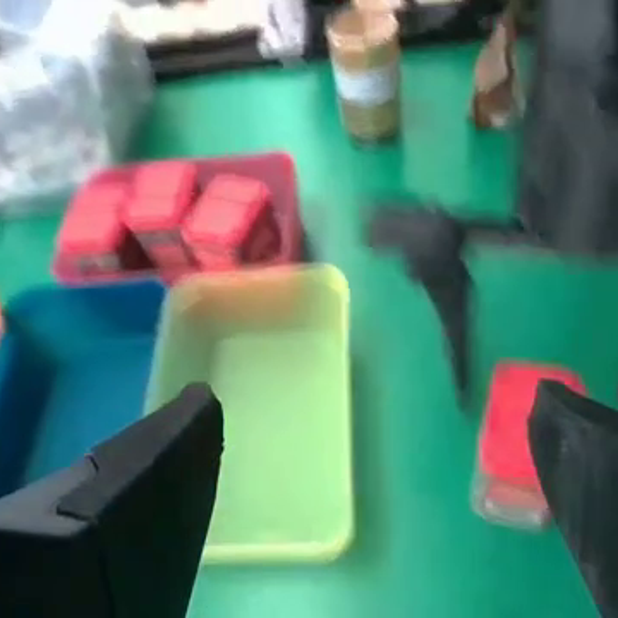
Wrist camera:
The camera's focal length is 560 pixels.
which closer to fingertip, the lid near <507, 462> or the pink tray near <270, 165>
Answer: the lid
